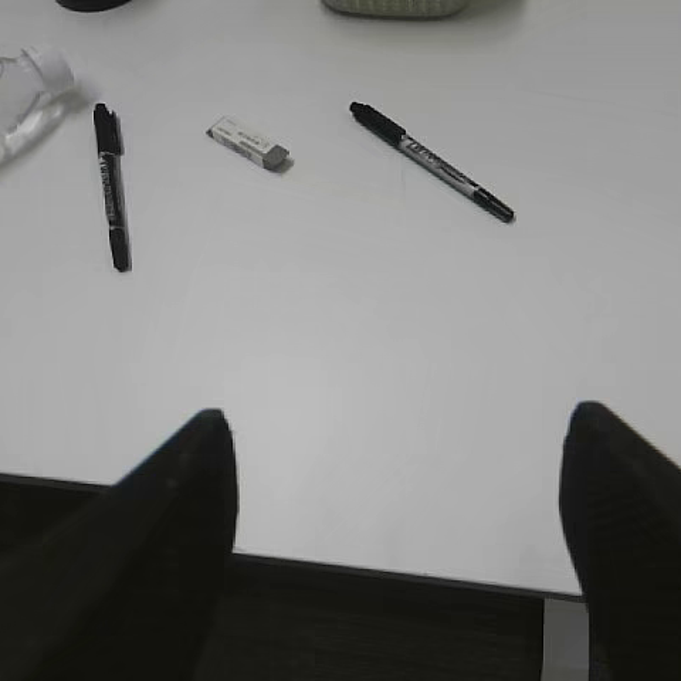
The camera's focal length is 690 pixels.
1. how much distance between gripper fingers and the dark pen at x=111, y=149
About 40.9 cm
